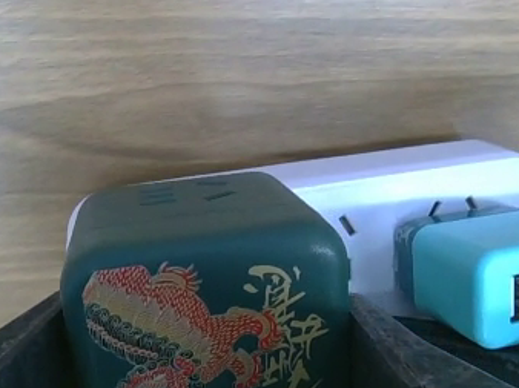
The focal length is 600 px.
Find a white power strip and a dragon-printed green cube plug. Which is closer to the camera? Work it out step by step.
White power strip: pixel (366, 192), depth ≈ 18.1 cm
Dragon-printed green cube plug: pixel (206, 284), depth ≈ 11.5 cm
Depths: 11.5 < 18.1
Closer to the camera: dragon-printed green cube plug
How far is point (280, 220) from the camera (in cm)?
12.1
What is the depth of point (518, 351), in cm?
15.0
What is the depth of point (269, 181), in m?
0.15
